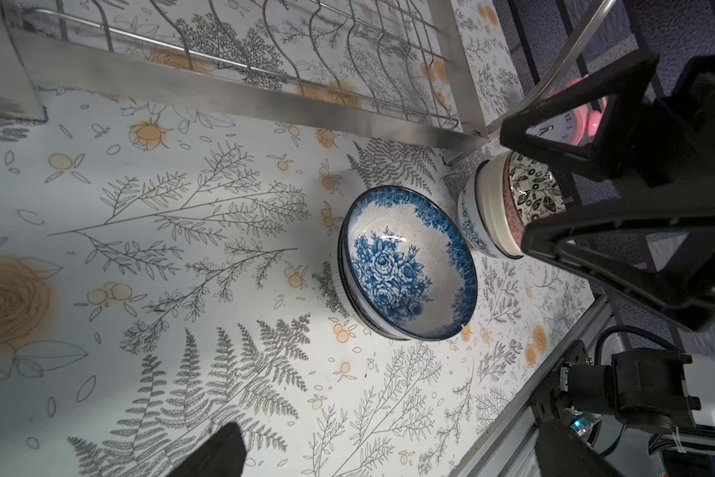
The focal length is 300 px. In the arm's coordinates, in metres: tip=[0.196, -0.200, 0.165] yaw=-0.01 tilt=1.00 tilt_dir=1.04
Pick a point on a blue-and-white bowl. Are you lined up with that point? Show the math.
Blue-and-white bowl: pixel (408, 257)
Where the gripper would land if lowered vertically: (254, 406)
Offset right in the image ≈ 0.109 m
Offset up in the image ≈ 0.114 m
Image right, in the arm's axes = (cos(yaw), sin(yaw)) = (cos(-0.01), sin(-0.01)) = (1.000, -0.010)
Image up, in the arm's axes = (-sin(yaw), cos(yaw)) = (0.010, 1.000)
Move = offset right * image right + offset up * image up = 0.109 * (1.000, -0.010) + 0.114 * (0.010, 1.000) = (0.110, 0.113) m
Goal = tip + move = (0.196, -0.200) + (0.110, 0.113) = (0.306, -0.087) m
Length of the move = sqrt(0.110^2 + 0.113^2) = 0.158 m
Lined up (within 0.02 m)? 0.158 >= 0.02, so no
